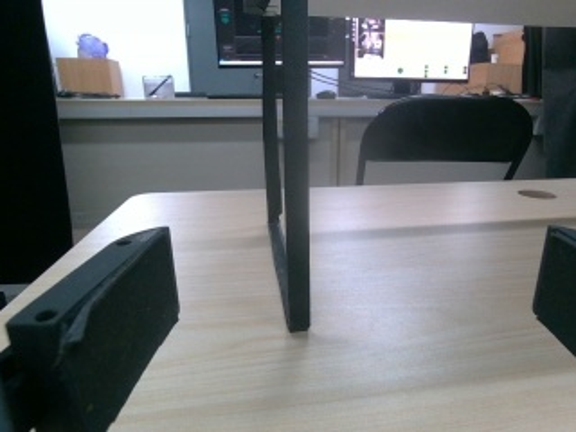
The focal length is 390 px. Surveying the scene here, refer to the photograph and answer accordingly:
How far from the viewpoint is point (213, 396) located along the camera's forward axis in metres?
0.185

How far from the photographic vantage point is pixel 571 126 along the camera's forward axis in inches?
51.35

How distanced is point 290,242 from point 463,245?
0.696ft

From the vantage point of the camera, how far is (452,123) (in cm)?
93.3

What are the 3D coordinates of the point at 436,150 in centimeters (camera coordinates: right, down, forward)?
(38.5, -17.0, 98.5)

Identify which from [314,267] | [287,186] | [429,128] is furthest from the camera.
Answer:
[429,128]

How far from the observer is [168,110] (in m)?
1.471

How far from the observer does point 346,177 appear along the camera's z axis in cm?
163.8

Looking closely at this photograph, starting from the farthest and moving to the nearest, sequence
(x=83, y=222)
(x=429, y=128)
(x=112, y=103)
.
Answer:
(x=83, y=222)
(x=112, y=103)
(x=429, y=128)

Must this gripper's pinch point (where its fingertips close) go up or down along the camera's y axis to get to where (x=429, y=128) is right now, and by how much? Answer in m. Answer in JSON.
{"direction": "up", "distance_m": 0.224}

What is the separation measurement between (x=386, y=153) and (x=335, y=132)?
612 mm

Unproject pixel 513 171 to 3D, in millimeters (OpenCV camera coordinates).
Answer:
(629, -123, 1038)

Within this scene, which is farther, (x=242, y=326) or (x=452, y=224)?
(x=452, y=224)

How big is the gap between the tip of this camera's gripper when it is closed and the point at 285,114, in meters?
0.102

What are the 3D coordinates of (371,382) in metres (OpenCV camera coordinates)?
(0.041, 0.082, 0.189)

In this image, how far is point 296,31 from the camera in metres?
0.182

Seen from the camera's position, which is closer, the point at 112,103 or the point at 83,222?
the point at 112,103

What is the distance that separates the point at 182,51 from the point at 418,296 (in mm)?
4594

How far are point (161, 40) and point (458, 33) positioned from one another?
3427 mm

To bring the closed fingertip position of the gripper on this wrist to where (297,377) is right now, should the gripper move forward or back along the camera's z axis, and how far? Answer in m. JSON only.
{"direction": "forward", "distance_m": 0.083}

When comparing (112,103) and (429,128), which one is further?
(112,103)

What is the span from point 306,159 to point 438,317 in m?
0.132

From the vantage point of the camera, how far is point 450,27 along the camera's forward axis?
5.755 feet

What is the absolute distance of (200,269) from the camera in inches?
12.59

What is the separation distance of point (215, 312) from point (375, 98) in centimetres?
163.7

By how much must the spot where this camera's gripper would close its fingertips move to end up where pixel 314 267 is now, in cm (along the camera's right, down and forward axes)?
(0.3, 3.4, 20.3)

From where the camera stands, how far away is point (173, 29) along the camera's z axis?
4.226 m
